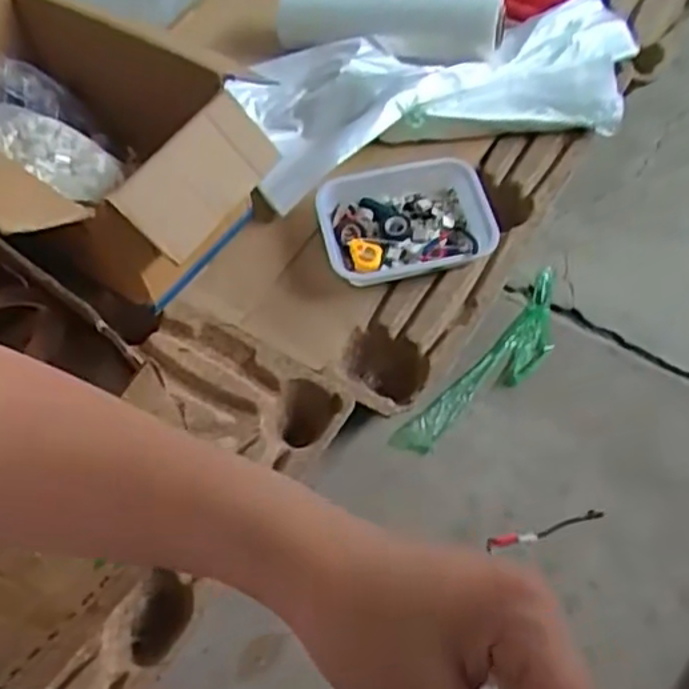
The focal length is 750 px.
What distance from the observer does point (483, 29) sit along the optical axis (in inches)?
63.67

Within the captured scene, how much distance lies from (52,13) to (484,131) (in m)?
0.88

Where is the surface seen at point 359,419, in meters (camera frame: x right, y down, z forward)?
(0.029, 0.148, 1.478)

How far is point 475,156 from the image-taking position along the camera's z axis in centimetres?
162.5

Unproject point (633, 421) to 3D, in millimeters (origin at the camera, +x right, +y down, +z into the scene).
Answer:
(549, 147, 1418)

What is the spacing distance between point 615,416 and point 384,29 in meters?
0.94

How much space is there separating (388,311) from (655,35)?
45.58 inches

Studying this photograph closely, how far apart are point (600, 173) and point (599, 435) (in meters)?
0.63

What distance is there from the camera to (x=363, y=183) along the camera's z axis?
148.3 cm

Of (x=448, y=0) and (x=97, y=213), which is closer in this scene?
(x=97, y=213)

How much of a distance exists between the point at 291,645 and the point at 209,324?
23.17 inches

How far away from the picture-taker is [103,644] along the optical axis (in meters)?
1.19

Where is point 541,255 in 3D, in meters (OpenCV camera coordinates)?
(0.434, -0.197, 1.640)

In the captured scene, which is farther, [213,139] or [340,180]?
[340,180]

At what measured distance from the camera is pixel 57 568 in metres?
0.91

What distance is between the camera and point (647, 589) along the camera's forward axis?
126.1 cm

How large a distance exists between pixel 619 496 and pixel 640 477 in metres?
0.05

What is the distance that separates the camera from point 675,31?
1844 millimetres

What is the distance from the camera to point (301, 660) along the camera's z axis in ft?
4.03

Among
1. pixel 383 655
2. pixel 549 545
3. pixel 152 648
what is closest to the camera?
pixel 383 655

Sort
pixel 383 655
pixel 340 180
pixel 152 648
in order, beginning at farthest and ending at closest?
pixel 340 180 > pixel 152 648 > pixel 383 655

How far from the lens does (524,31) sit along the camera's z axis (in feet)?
5.68

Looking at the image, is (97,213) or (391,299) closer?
(97,213)
